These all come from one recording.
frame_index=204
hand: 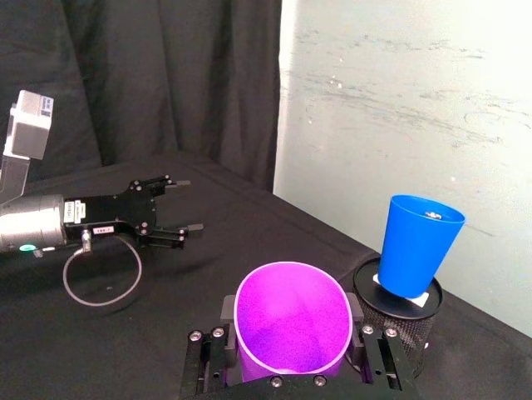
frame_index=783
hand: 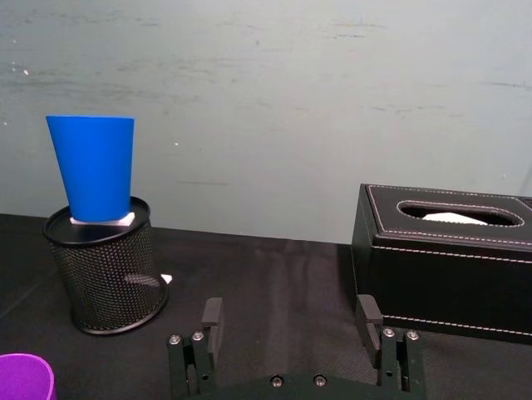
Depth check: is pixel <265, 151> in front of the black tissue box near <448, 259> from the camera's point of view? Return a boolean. False
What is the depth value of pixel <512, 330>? 284 millimetres.
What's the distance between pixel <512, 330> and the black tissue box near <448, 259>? 97 millimetres.
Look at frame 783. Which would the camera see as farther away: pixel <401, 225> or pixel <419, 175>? Pixel <419, 175>.
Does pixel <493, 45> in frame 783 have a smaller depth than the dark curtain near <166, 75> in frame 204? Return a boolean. True
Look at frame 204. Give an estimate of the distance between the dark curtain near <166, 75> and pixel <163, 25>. 107 millimetres.
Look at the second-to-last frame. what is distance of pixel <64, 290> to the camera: 429 millimetres.
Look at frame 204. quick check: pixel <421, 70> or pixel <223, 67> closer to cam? Pixel <421, 70>.
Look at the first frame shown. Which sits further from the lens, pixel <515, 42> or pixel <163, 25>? Pixel <163, 25>.
